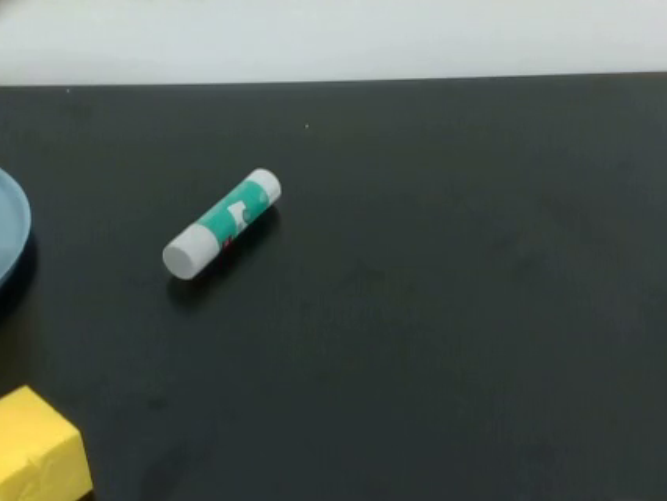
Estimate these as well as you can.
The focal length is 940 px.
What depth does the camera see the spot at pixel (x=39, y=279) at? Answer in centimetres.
About 45.1 centimetres.
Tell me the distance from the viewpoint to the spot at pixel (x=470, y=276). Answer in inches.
About 18.3 inches.
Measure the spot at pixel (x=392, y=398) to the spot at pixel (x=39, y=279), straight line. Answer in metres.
About 0.182 metres.
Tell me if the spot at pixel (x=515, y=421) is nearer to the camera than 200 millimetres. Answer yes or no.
No.
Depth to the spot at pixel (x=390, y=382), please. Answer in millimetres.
About 404 millimetres.
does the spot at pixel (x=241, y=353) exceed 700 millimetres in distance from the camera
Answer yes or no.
No.
